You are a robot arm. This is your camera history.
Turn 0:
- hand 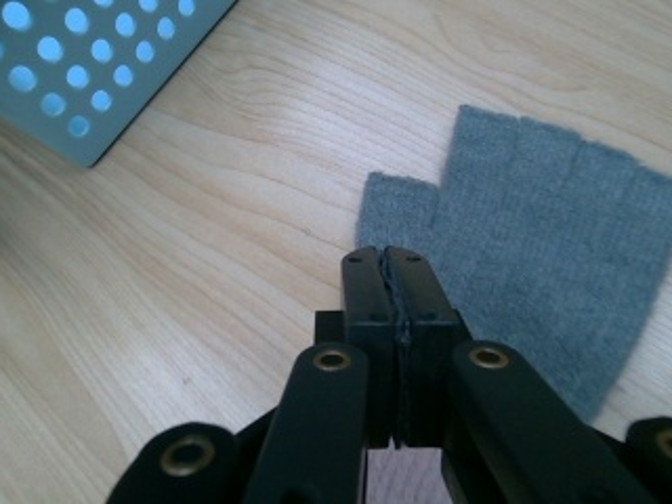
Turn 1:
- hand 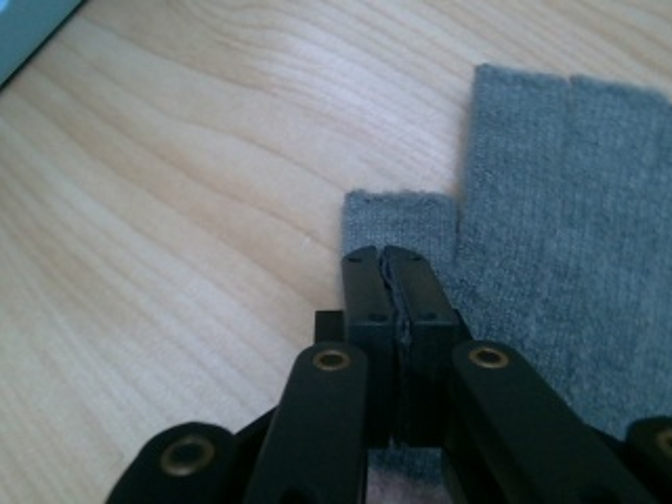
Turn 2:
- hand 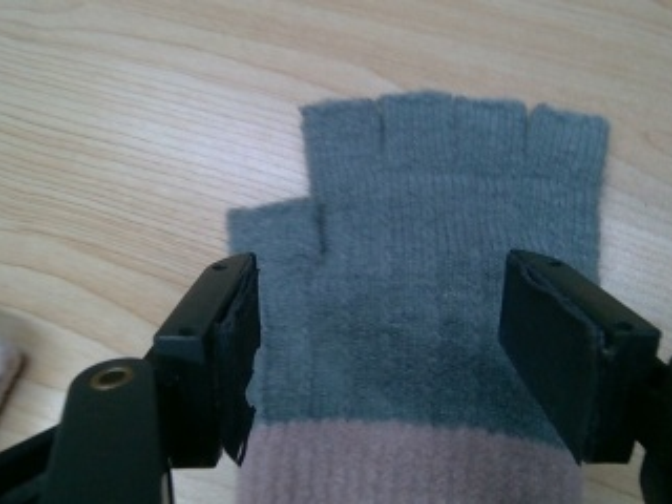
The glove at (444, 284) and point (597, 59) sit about 10.2 cm from each other.
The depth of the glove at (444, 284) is 11.8 cm.
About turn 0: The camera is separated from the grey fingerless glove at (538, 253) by 16.4 cm.
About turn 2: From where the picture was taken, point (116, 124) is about 17.1 cm away.
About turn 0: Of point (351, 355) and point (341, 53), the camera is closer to point (351, 355).
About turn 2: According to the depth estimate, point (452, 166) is 14.4 cm from the camera.
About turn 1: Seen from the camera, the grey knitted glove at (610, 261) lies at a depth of 9.2 cm.
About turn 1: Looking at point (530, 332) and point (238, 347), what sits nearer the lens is point (530, 332).
